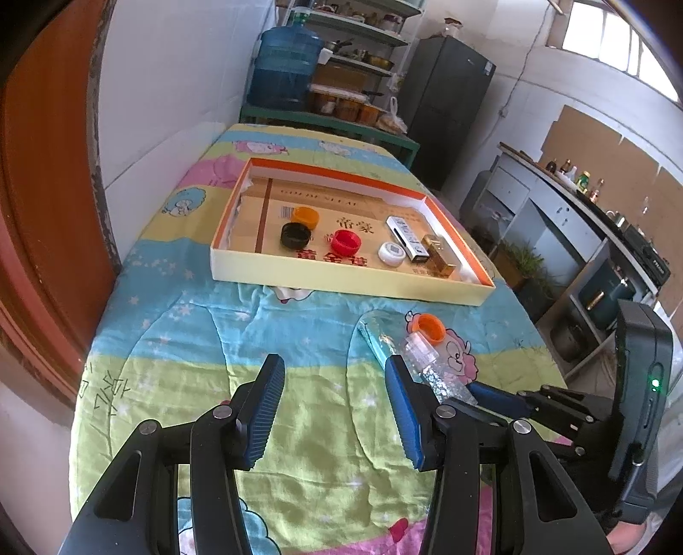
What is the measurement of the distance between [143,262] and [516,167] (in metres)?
1.658

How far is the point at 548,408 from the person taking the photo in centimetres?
13.0

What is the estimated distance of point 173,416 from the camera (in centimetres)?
12.5

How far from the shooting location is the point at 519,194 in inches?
44.53

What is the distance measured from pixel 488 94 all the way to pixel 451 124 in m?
0.608

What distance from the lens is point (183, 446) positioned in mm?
62

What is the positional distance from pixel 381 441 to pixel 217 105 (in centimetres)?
65.2

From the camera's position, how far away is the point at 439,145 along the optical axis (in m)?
1.930

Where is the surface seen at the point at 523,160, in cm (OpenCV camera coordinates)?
(102.0, -72.0, 103.5)

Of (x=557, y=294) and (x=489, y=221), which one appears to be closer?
(x=557, y=294)

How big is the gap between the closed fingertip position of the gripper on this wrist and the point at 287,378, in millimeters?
57

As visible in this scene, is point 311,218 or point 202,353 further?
point 311,218

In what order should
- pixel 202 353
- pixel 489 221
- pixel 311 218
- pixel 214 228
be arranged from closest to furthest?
1. pixel 202 353
2. pixel 214 228
3. pixel 311 218
4. pixel 489 221

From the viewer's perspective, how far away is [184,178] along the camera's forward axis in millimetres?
324

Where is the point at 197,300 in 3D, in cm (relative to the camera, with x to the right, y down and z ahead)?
(-11.1, 0.6, 19.0)

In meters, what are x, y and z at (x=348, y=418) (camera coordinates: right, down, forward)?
(0.008, 0.084, 0.163)

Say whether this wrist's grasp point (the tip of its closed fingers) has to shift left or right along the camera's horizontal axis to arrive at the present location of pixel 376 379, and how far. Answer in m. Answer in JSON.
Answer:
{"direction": "right", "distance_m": 0.030}

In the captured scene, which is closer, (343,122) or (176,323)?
(176,323)

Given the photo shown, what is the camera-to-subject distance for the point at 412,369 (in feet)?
0.645

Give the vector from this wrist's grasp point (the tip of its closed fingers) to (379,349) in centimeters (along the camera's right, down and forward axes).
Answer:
(3.3, 0.8, 6.7)

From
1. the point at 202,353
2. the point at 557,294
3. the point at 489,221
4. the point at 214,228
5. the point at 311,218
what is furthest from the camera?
the point at 489,221

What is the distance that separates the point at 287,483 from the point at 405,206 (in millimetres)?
429

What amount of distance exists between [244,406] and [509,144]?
2484 millimetres

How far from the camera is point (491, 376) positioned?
221 millimetres

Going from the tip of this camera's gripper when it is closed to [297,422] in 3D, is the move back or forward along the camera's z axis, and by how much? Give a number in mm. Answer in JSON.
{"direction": "forward", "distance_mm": 21}

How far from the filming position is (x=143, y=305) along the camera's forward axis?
169mm

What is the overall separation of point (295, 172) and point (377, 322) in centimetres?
27.3
